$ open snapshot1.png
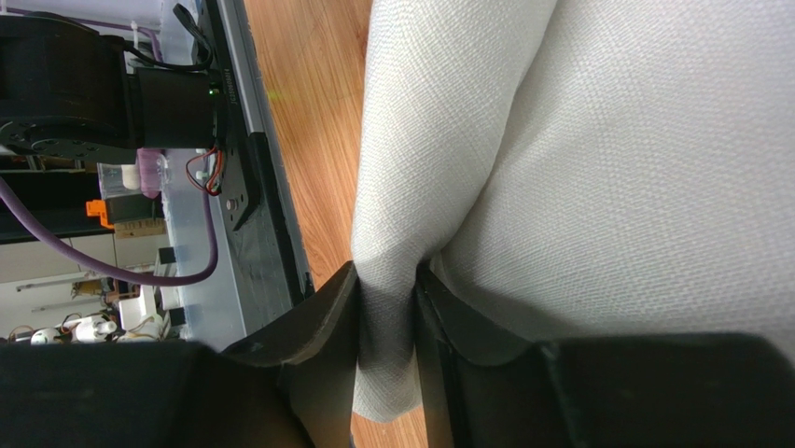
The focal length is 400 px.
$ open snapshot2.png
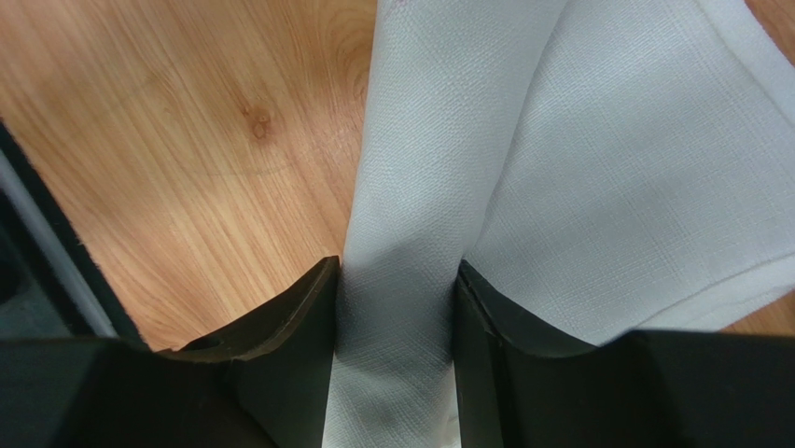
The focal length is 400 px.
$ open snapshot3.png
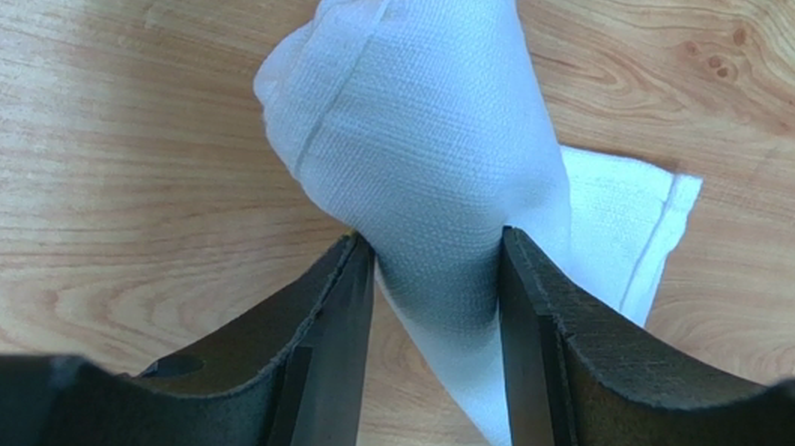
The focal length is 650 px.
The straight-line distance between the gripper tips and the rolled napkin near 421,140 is 0.033 m.
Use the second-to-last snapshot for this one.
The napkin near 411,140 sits 0.120 m from the camera.
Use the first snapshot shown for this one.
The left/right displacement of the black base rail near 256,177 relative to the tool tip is 0.101 m to the left.
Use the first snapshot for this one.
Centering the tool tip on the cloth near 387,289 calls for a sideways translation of 0.001 m to the left.
